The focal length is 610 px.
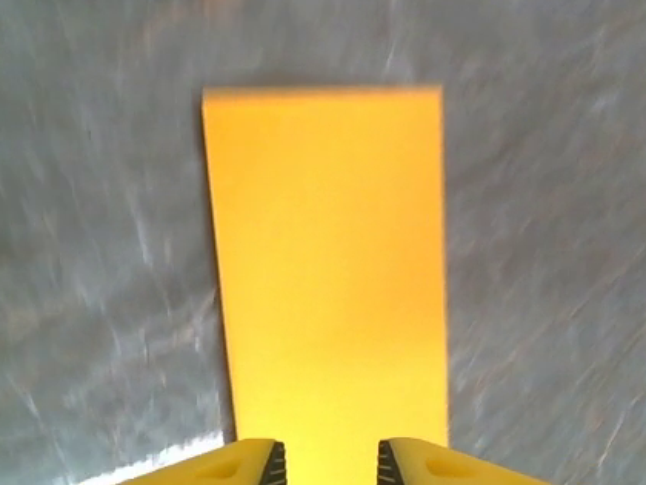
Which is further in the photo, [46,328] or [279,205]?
[279,205]

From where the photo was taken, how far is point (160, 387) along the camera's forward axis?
0.157m

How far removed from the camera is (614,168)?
0.300 metres

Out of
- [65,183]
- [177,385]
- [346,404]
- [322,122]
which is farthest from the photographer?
[346,404]

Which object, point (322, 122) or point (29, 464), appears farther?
point (322, 122)

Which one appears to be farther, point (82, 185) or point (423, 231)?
point (423, 231)

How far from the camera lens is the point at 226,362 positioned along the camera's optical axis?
0.553ft

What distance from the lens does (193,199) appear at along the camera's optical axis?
15.6 cm

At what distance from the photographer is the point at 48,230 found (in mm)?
135

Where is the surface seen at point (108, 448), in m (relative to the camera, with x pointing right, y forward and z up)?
(-0.053, 0.150, -0.051)

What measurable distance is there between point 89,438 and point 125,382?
1.5 centimetres

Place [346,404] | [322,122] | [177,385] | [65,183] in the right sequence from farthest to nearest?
[346,404]
[322,122]
[177,385]
[65,183]

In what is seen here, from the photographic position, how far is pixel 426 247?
216mm

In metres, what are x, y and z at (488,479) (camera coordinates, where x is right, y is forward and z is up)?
(0.020, 0.074, -0.029)

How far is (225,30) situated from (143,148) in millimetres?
38

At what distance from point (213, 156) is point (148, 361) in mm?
55

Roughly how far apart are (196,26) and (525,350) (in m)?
0.195

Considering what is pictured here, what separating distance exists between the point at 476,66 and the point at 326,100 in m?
0.074

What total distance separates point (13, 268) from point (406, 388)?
0.456ft

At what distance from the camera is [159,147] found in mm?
149

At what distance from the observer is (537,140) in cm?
25.4

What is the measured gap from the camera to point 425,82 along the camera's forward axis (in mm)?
206

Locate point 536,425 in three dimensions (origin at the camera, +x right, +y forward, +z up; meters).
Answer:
(0.099, 0.280, -0.085)
